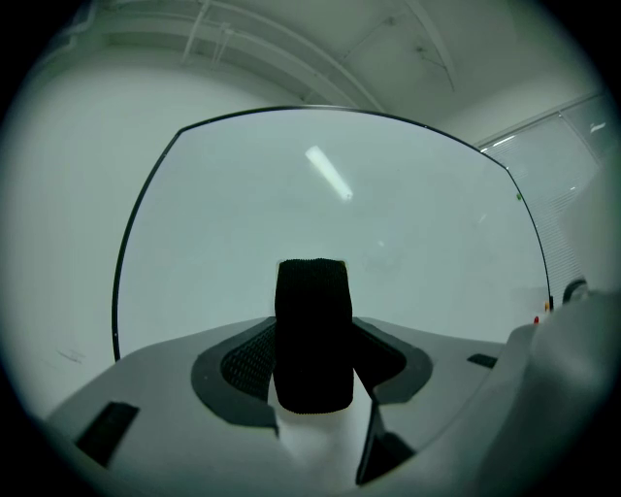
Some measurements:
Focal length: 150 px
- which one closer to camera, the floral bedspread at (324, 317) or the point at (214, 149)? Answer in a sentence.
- I'd need a view that shows the floral bedspread, and this one doesn't.
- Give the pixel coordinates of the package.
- I'd need a view that shows the package, and this one doesn't.
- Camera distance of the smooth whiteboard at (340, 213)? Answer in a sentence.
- The depth is 6.3 inches.
